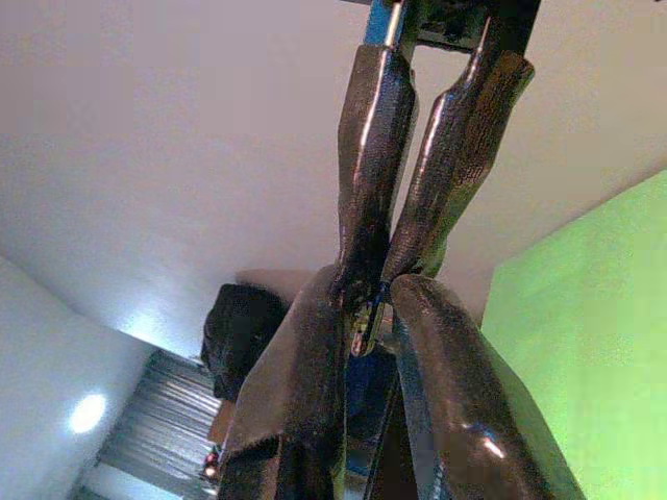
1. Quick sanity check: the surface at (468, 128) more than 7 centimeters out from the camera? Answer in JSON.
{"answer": true}
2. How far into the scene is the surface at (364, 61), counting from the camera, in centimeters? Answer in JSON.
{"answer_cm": 9.9}
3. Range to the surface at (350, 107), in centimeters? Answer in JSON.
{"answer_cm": 10.0}
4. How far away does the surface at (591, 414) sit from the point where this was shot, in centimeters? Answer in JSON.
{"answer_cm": 42.7}
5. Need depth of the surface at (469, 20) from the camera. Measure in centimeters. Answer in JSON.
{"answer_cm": 10.0}
